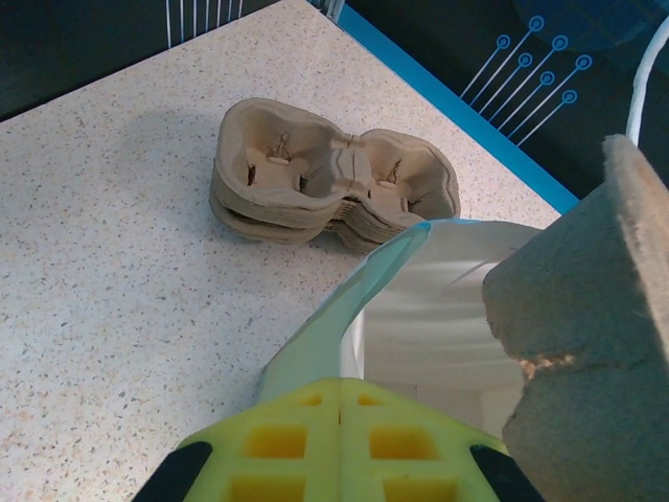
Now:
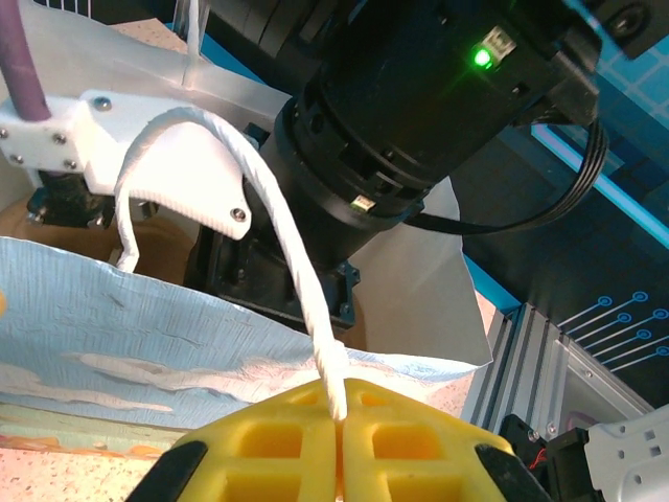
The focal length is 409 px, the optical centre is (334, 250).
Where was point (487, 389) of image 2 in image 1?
out of view
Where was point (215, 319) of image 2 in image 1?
moved
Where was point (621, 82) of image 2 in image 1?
out of view
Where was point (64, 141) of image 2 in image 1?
out of view
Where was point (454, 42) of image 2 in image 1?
out of view
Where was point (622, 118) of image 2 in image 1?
out of view
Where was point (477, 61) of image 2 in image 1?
out of view
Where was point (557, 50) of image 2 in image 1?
moved
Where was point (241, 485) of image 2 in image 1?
on the gripper
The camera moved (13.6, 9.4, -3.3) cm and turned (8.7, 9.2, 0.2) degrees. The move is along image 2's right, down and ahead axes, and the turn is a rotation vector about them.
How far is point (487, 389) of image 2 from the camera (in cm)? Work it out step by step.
Same point in image 1: out of view, so can't triangulate
Depth ≈ 51.9 cm
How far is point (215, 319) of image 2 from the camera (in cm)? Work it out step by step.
Same point in image 1: it moved, so can't triangulate
Depth ≈ 11.5 cm
